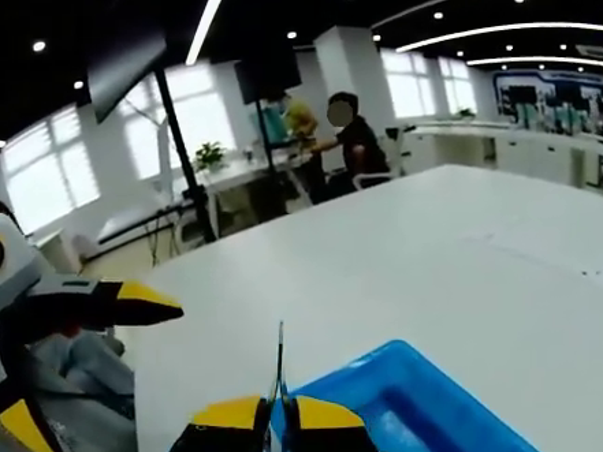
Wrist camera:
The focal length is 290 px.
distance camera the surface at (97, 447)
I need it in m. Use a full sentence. From the lens, the surface at (97, 447) is about 0.15 metres away.
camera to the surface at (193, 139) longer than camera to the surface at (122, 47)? Yes.
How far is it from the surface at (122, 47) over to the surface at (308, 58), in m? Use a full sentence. The 3D distance between the surface at (122, 47) and the surface at (308, 58) comes to 4.48 metres.
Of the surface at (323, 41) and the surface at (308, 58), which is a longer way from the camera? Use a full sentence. Depth comparison of the surface at (323, 41) and the surface at (308, 58): the farther is the surface at (308, 58).
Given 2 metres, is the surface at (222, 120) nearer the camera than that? No.
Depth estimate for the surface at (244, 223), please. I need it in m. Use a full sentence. In this image, the depth of the surface at (244, 223) is roughly 2.72 metres.
